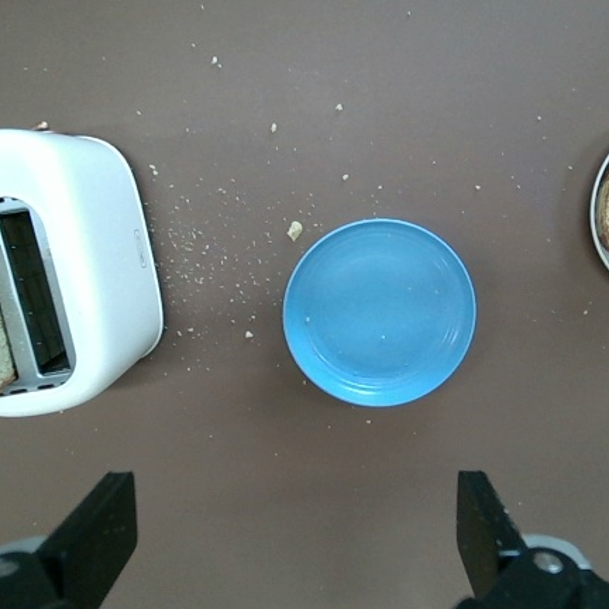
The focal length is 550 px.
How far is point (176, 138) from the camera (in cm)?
54.8
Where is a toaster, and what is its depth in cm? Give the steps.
Position in the image: (48, 200)
Edge pixels: (2, 130), (66, 407)
Size in pixels = sqrt((66 - 2)^2 + (407 - 130)^2) = 284 px
Physical size ≈ 21.4 cm
Depth = focal length * physical size / size in pixels = 550 * 21.4 / 284 = 41.4 cm
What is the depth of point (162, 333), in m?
0.583
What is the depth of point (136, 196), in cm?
53.8
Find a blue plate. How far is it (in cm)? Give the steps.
Position in the image: (379, 298)
Edge pixels: (284, 312), (475, 312)
Size in pixels = 475 - 284 = 191 px
Physical size ≈ 19.8 cm
Depth = focal length * physical size / size in pixels = 550 * 19.8 / 191 = 57.0 cm
